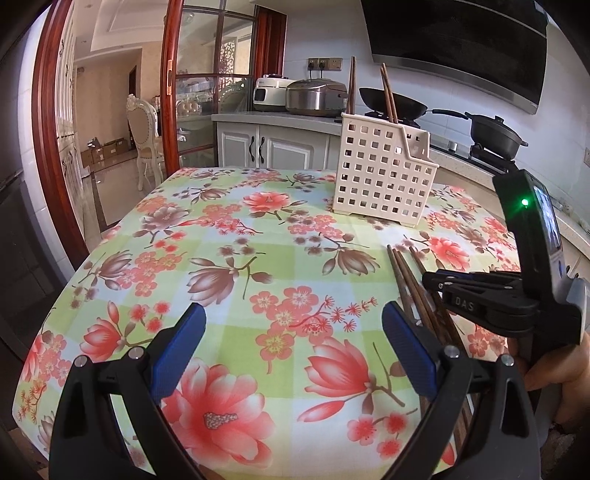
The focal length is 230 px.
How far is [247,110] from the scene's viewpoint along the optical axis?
4.812 feet

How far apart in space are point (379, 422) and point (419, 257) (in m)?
0.213

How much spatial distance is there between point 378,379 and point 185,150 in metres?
1.505

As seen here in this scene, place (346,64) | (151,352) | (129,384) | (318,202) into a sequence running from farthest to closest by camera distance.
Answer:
(346,64) → (318,202) → (151,352) → (129,384)

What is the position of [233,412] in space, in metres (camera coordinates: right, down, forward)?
(-0.040, 0.111, 0.115)

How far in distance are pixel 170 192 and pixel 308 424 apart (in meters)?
0.418

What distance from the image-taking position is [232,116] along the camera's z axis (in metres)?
1.024

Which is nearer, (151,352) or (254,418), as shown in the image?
(151,352)

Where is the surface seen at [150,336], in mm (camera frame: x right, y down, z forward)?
(-120, 78, 151)

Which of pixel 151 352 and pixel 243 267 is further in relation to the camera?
pixel 243 267

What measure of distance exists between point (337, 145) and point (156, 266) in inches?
28.72

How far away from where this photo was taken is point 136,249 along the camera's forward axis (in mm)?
239

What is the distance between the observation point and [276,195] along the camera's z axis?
0.381 meters

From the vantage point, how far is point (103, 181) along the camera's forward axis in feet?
8.229

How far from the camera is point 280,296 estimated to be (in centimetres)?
20.3

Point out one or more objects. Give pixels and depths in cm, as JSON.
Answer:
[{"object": "table", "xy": [229, 258], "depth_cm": 24.1}, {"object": "kitchen counter", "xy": [280, 118], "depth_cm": 85.1}, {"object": "chopsticks", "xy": [405, 280], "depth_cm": 22.6}]

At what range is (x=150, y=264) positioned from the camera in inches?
8.72

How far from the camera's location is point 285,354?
156 millimetres
